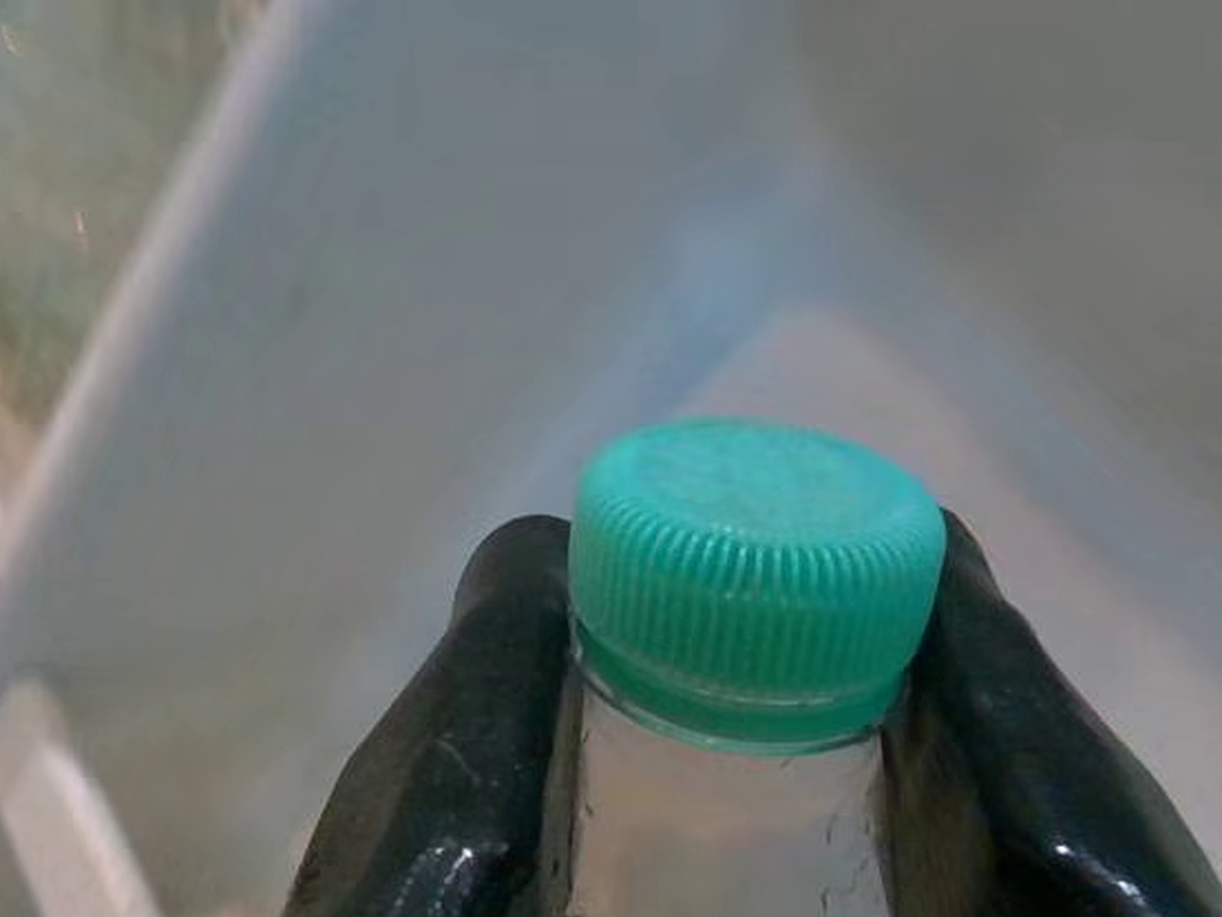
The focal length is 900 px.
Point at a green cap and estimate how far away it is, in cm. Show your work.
Position in the image: (754, 562)
Edges: (570, 556), (926, 615)
Apparent span = sqrt((926 - 570)**2 + (615 - 556)**2) = 361 px
Physical span ~ 2.8 cm
Distance from the camera = focal length * physical span / apparent span = 900 * 2.8 / 361 = 7.0 cm
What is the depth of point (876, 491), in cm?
7.6
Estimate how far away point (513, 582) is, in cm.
7.8
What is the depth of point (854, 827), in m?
0.077
